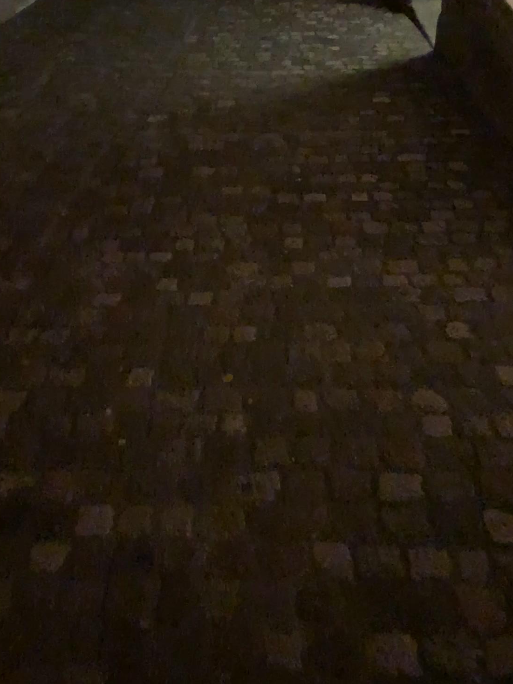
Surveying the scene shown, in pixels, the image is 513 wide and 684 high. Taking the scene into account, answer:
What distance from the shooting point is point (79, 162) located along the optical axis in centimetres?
339

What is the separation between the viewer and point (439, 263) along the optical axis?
248 cm

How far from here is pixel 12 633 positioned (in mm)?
1377

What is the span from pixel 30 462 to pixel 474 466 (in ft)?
3.42

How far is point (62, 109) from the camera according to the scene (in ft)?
13.2

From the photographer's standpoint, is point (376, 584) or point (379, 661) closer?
point (379, 661)

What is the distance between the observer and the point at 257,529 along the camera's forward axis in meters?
1.57

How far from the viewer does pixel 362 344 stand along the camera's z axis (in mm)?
2118

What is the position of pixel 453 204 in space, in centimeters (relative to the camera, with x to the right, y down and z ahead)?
(75, -52, 287)

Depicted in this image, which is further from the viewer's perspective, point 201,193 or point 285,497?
point 201,193

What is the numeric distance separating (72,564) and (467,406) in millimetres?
1018

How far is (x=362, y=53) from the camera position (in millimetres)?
4860

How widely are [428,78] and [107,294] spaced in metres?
2.73

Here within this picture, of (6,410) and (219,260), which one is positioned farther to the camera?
(219,260)

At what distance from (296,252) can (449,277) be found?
1.73ft

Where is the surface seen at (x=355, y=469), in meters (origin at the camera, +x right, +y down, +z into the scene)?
(0.23, 0.29, 1.70)

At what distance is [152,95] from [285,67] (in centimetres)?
90

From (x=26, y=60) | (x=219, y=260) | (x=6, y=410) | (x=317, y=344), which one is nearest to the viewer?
(x=6, y=410)

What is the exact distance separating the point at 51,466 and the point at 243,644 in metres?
0.68

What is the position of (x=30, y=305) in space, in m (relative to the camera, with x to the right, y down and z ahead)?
(-0.73, -0.12, 2.38)

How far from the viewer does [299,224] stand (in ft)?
9.10

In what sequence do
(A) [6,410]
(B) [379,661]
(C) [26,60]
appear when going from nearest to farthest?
(B) [379,661] → (A) [6,410] → (C) [26,60]

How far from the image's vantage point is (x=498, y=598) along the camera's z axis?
139cm
